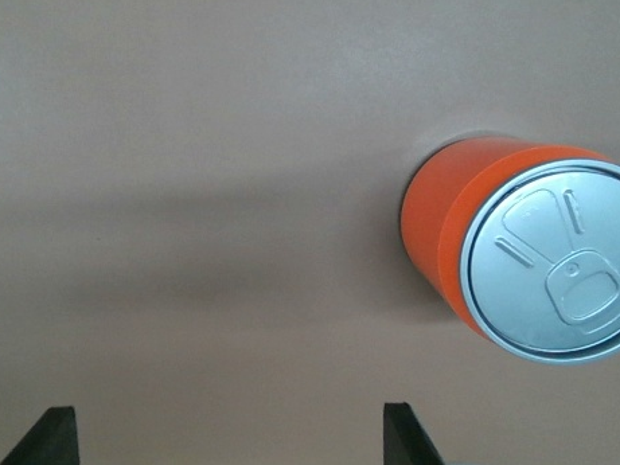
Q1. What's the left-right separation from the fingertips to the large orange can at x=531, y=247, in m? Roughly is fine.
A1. right: 0.22 m

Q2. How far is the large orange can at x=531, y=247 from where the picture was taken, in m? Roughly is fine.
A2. roughly 0.40 m

